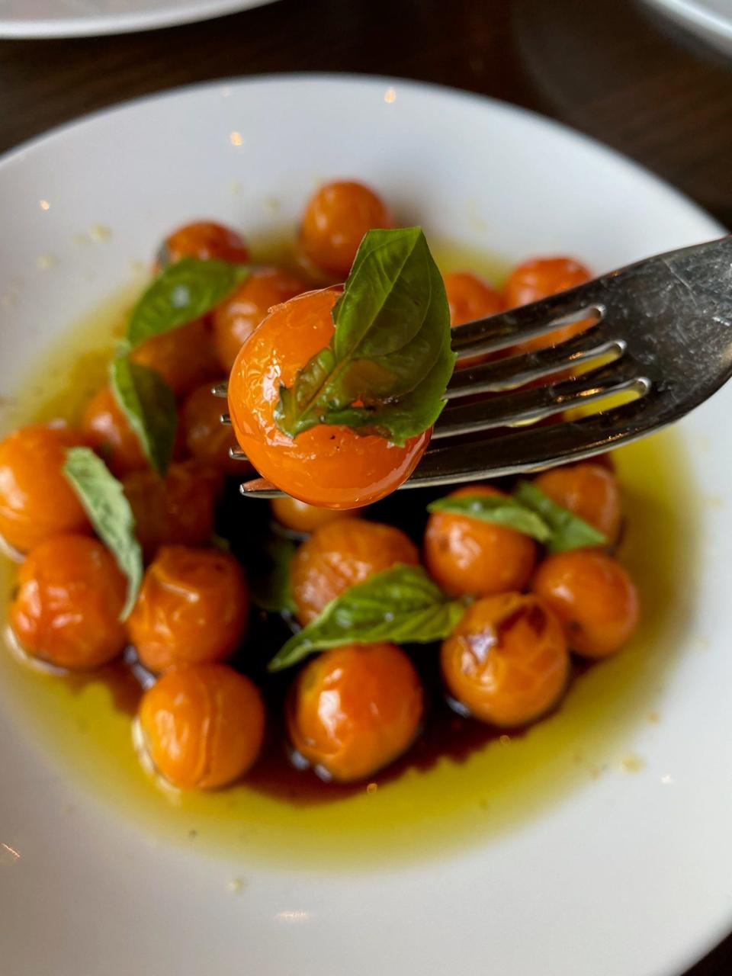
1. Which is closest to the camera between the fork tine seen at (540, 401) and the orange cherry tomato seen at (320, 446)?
The orange cherry tomato.
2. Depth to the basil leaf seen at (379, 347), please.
0.15 m.
